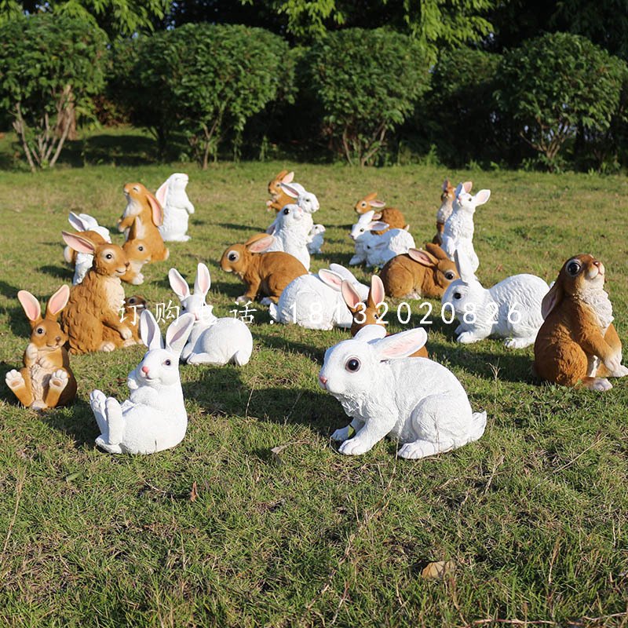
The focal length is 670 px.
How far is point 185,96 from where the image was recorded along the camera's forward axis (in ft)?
48.0

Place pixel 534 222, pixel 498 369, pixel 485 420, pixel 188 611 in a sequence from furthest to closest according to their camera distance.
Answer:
pixel 534 222, pixel 498 369, pixel 485 420, pixel 188 611

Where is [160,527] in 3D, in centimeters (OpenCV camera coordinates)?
(-76, 107, 333)

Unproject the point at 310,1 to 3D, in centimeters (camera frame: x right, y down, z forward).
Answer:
(-10, -887, 1897)

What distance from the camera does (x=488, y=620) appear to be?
2684 mm

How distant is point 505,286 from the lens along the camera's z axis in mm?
5836

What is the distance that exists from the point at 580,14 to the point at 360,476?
1914 cm

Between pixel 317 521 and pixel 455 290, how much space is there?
126 inches

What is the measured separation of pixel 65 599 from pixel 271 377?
2504 mm

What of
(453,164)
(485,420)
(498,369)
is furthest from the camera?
(453,164)

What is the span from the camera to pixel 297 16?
18.8 metres

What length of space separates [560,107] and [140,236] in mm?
11177

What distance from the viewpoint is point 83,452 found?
3979 millimetres

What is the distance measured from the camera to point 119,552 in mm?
3164

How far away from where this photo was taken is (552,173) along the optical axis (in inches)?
637

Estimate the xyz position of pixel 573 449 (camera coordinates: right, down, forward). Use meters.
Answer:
(1.54, 0.80, 3.96)

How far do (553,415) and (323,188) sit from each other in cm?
1041

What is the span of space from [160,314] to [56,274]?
2.22 metres

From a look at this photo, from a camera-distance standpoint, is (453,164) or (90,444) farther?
(453,164)

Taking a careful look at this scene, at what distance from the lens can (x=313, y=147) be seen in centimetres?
1852

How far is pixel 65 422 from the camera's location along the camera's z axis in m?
4.34

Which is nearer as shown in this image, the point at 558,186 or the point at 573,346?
the point at 573,346

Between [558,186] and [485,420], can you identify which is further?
[558,186]
